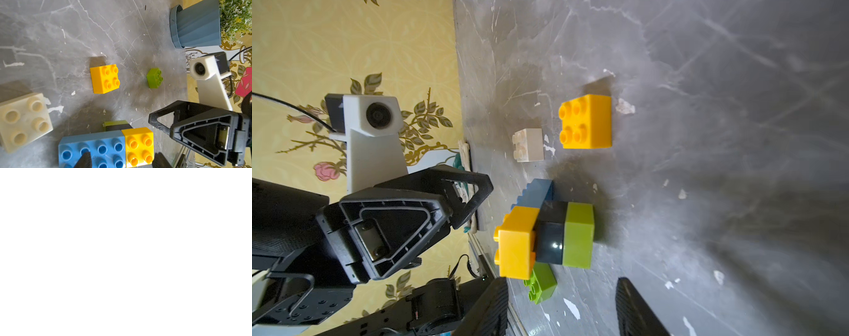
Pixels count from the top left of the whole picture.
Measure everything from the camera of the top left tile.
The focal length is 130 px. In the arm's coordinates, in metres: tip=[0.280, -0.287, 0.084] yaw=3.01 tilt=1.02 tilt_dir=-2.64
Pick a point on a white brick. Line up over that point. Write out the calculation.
White brick: pixel (20, 121)
Spot straight below the gripper: (78, 144)
Gap right in the picture ≈ -0.044 m
Gap up in the picture ≈ 0.026 m
Picture right, in the arm's axes = (cos(yaw), sin(yaw)) = (cos(3.01), sin(3.01)) = (-0.991, 0.131)
Picture up, in the arm's axes = (-sin(yaw), cos(yaw)) = (-0.131, -0.991)
Move = gap right × picture right + gap up × picture up = -0.044 × (-0.991, 0.131) + 0.026 × (-0.131, -0.991) = (0.040, -0.032) m
Goal = tip + move = (0.280, -0.287) + (0.040, -0.032) = (0.320, -0.319) m
Length of the move = √(0.040² + (-0.032)²) = 0.051 m
Already lined up (within 0.02 m)? 0.051 ≥ 0.02, so no
